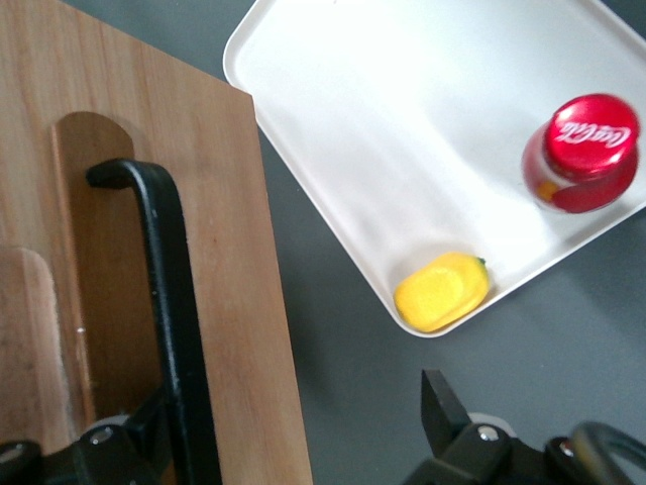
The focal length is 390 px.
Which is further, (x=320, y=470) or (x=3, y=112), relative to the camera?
(x=320, y=470)

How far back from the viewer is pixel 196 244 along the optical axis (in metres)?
0.180

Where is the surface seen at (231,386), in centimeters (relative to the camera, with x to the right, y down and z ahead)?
(-4.4, 6.6, 17.8)

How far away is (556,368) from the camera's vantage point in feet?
1.017

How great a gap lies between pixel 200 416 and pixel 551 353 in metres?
0.293

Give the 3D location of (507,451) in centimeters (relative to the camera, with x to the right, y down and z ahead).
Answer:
(4.2, 4.8, 9.0)

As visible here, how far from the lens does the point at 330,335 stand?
1.336 feet

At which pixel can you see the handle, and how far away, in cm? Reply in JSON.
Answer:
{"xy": [167, 294], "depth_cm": 11.9}

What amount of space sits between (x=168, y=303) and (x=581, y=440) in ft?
0.381

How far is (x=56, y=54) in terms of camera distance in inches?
5.64

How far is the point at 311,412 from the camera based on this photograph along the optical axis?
0.425 metres

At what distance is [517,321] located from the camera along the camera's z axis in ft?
1.057

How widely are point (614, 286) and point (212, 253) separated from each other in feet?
0.951

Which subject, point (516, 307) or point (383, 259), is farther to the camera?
point (383, 259)

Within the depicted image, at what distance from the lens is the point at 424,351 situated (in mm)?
361

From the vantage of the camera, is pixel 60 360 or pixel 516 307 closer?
pixel 60 360

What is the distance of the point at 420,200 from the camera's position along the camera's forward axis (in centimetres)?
35.3

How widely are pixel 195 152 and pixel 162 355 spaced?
4.30 inches
